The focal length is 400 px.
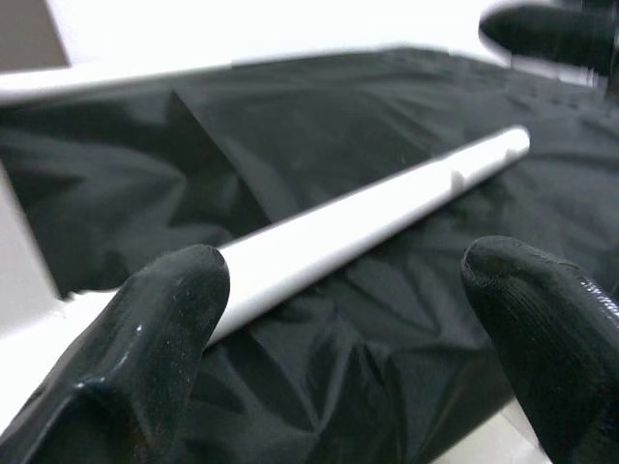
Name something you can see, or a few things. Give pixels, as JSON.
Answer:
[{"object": "leg", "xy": [368, 208]}]

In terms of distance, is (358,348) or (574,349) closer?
(574,349)

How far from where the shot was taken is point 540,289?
0.233ft

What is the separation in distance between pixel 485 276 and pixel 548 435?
3.2cm

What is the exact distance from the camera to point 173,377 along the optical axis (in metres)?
0.069

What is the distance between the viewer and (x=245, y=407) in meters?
0.175

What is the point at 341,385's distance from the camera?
0.191m

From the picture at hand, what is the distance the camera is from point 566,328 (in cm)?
6.5

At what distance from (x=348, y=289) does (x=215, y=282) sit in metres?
0.144

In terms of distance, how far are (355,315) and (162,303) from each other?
6.24 inches

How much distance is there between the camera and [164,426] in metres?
0.068

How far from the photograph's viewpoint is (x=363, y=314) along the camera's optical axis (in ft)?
0.708

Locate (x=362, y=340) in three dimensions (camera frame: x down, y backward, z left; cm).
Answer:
(5.6, -20.7, -2.6)

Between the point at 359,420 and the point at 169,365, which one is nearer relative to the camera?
the point at 169,365

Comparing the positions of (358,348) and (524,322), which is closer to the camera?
(524,322)

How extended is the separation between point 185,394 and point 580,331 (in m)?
0.070

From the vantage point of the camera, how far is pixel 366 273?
23.3 centimetres

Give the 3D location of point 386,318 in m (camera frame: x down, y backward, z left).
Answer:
(0.047, -0.217, -0.041)
